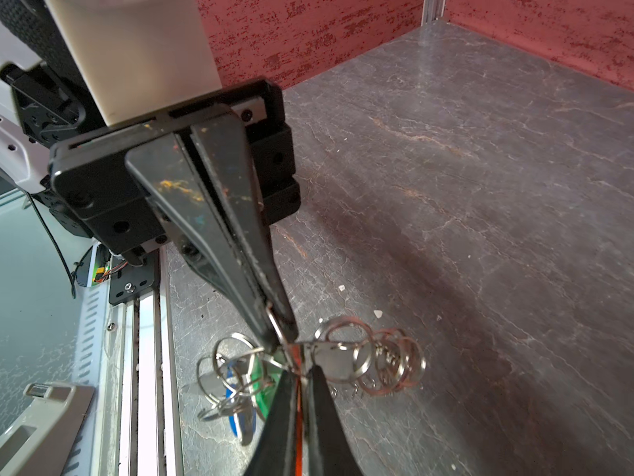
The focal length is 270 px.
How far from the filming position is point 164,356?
31.1 centimetres

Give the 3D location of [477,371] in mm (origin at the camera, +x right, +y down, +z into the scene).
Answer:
(144, 113, 257)

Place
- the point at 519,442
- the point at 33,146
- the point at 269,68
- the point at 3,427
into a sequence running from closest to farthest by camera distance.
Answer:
the point at 519,442 < the point at 33,146 < the point at 3,427 < the point at 269,68

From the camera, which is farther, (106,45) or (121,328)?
(121,328)

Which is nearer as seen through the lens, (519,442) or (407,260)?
(519,442)

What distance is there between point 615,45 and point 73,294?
0.886 metres

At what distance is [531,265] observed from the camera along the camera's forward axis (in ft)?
0.989

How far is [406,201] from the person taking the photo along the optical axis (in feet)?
1.226

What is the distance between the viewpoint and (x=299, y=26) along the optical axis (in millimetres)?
582

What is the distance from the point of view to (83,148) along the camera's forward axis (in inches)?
3.75

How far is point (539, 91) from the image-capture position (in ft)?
1.462

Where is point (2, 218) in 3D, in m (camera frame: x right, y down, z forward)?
(-0.668, -0.038, 0.517)

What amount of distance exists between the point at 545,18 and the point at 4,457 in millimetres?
932

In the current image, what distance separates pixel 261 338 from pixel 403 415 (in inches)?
8.88

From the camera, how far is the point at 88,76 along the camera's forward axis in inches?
3.63

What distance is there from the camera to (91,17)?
8.1 cm

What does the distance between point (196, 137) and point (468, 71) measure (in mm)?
583

